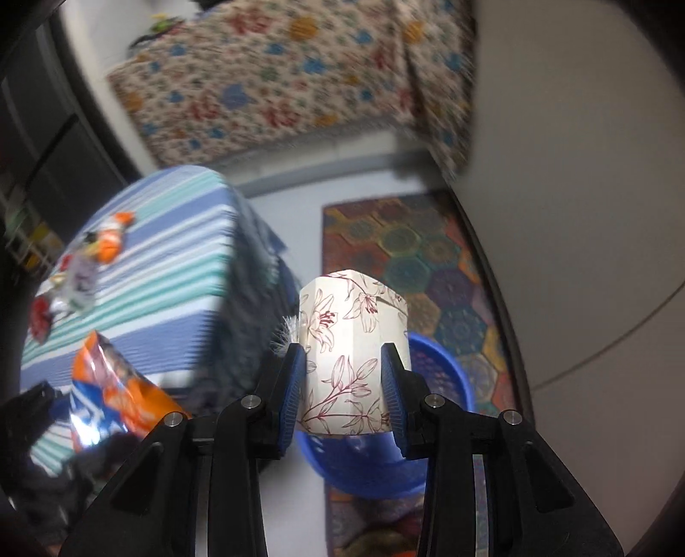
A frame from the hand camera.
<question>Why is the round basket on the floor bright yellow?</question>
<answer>The round basket on the floor is actually blue, not yellow.</answer>
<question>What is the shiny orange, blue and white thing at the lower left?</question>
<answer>A plastic packet</answer>
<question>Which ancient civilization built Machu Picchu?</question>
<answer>The Inca</answer>
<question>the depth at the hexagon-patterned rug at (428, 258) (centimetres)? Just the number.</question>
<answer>75.4</answer>
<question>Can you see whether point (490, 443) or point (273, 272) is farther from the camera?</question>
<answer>point (273, 272)</answer>
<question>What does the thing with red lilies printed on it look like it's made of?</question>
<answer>It seems to be made of paper or thin cardboard.</answer>
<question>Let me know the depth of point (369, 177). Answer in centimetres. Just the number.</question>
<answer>101.3</answer>
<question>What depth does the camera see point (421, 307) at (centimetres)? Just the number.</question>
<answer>67.5</answer>
